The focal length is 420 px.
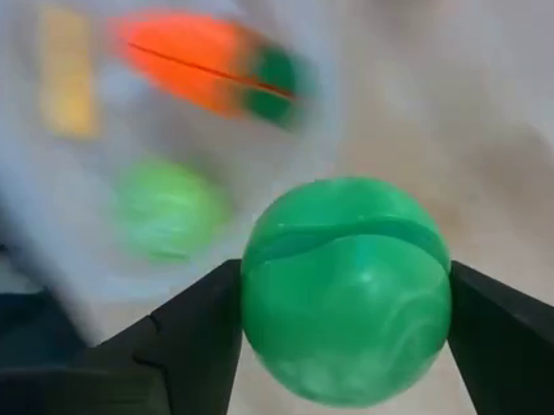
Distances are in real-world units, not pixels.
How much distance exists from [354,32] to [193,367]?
0.164 metres

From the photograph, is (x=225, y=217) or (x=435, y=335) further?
(x=225, y=217)

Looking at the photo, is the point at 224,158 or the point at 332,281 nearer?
the point at 332,281

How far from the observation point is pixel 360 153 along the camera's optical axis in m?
0.194

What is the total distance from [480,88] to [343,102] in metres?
0.060

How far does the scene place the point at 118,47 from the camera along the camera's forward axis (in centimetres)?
22.8

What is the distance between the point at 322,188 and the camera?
92 mm

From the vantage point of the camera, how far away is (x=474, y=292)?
0.275 feet

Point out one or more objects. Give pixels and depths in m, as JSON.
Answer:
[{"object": "darker green ball", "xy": [344, 292], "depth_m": 0.078}]

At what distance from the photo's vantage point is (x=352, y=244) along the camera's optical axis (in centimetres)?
8.2

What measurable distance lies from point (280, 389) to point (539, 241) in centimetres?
15.4

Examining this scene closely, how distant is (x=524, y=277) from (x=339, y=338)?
5.54 inches

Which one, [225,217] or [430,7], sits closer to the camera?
[430,7]

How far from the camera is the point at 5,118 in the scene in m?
0.266

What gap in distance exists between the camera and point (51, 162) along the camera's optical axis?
260mm

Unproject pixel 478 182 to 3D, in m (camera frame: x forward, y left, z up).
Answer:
(0.178, -0.089, 0.011)

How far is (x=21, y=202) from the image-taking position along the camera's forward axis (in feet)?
0.897

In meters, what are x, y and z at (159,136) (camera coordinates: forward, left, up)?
(0.230, 0.061, 0.038)
